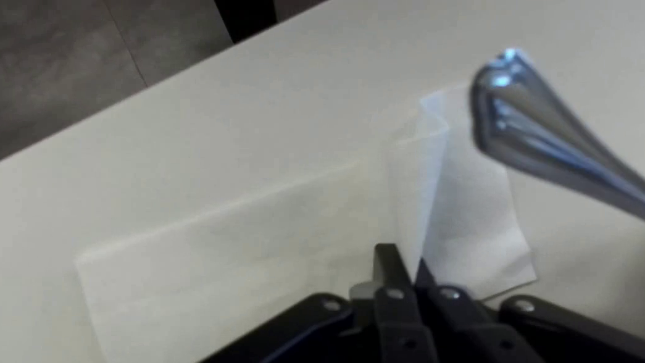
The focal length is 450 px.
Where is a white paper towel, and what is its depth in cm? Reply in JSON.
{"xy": [186, 283], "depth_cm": 17.7}
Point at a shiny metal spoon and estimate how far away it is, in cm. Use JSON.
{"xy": [532, 134], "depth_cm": 10.3}
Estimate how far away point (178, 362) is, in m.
0.178
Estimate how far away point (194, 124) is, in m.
0.176
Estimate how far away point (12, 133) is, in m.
1.148
